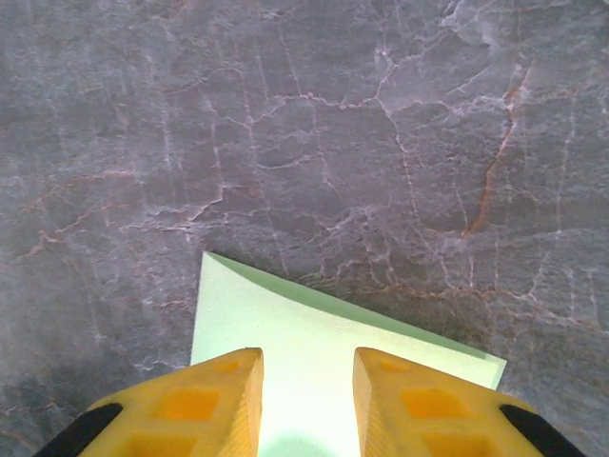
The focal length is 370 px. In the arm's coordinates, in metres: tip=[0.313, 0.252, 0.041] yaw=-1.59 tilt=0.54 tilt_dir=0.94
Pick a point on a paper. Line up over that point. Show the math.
Paper: at (307, 330)
Spot straight below the gripper: (341, 330)
Error right in the image ≈ -0.012 m
Error up in the image ≈ -0.002 m
Image right, in the arm's axes = (cos(yaw), sin(yaw)) = (cos(-1.59), sin(-1.59)) = (-0.019, -1.000)
Image up, in the arm's axes = (-sin(yaw), cos(yaw)) = (1.000, -0.019)
Move = error right × image right + error up × image up = -0.012 × (-0.019, -1.000) + (-0.002) × (1.000, -0.019) = (-0.002, 0.012) m
New position = tip + move = (0.313, 0.252) + (-0.002, 0.012) = (0.311, 0.264) m
Length of the move = √((-0.002)² + 0.012²) = 0.012 m
Already lined up (within 0.02 m)? 0.012 < 0.02, so yes
